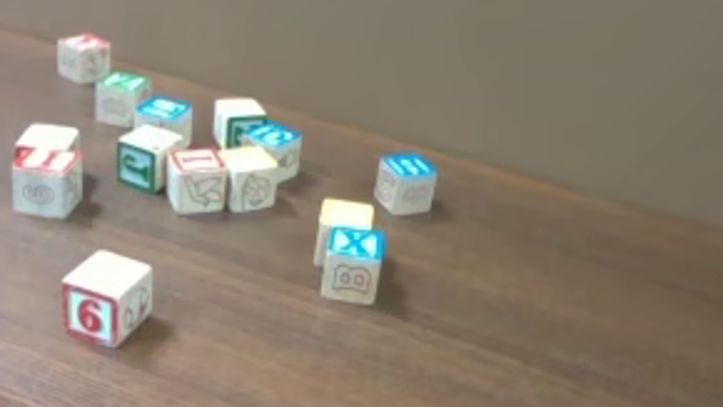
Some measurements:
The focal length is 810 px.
Input: Length of the straight line joining the surface at <81, 280> and the surface at <504, 186>? Tell me briefly.
Output: Estimated: 13.0in.
Input: What's the range from the camera to the surface at <168, 360>? Tell me briefly.
Output: I'd say 15.4in.
Input: Let me know whether the surface at <504, 186> is farther from the camera than 40in. (Y/N)
Output: N
Input: Along the viewing direction, how far away is the surface at <240, 43>? Tell me briefly.
Output: Its depth is about 26.9in.
